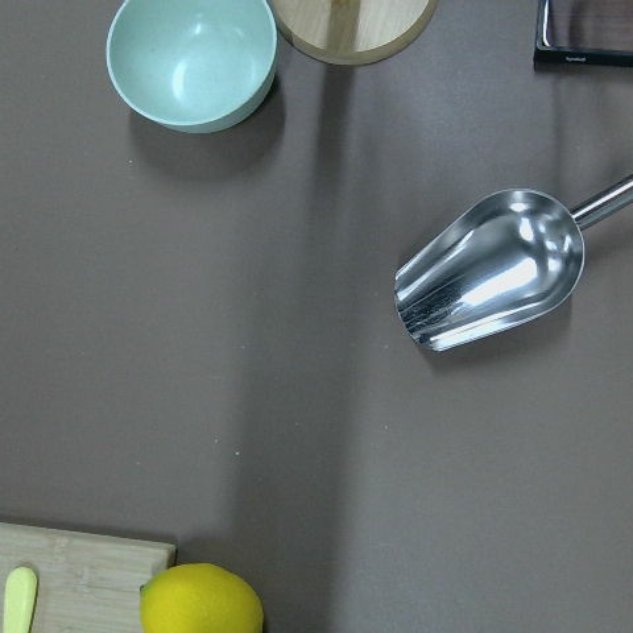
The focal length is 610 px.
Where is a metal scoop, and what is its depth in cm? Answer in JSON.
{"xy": [505, 263], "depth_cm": 46.3}
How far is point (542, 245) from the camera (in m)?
0.46
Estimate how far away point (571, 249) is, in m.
0.44
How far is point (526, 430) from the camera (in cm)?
46.7
